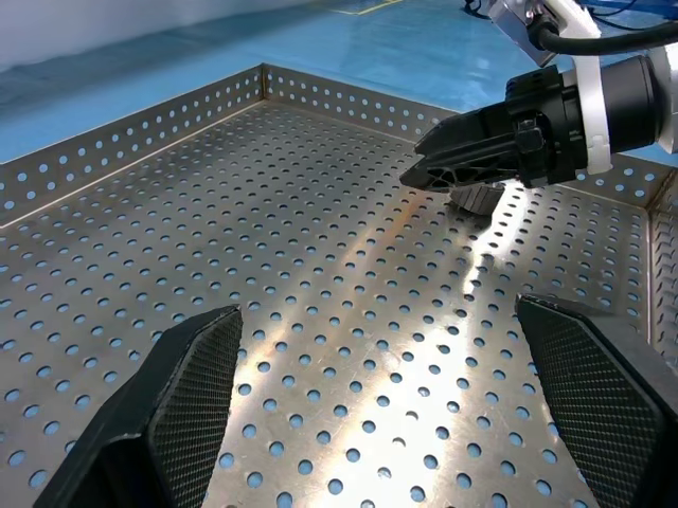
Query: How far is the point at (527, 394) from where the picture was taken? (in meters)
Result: It's 0.211 meters away.
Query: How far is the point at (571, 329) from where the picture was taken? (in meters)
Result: It's 0.081 meters away.
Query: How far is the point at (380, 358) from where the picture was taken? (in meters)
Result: It's 0.224 meters away.
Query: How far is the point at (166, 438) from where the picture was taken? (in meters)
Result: It's 0.064 meters away.
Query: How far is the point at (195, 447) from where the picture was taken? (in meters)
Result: It's 0.074 meters away.
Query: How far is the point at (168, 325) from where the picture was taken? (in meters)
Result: It's 0.236 meters away.
